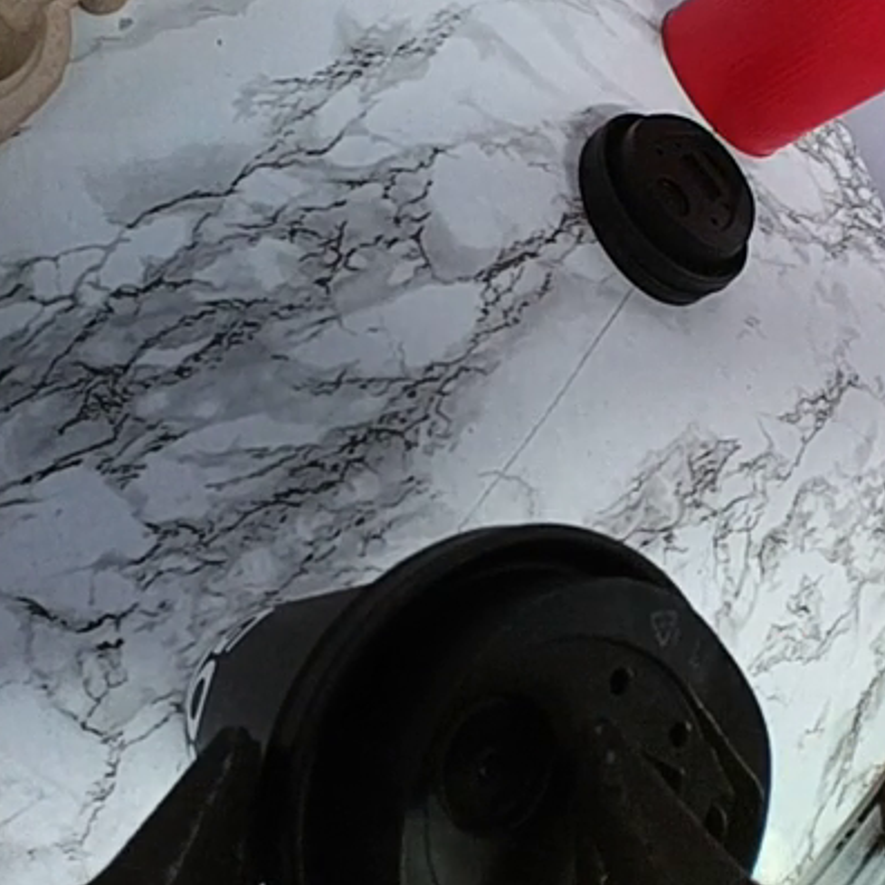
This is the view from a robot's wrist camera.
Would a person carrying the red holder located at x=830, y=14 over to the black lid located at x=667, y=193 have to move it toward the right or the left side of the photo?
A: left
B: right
A
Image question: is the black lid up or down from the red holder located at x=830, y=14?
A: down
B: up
A
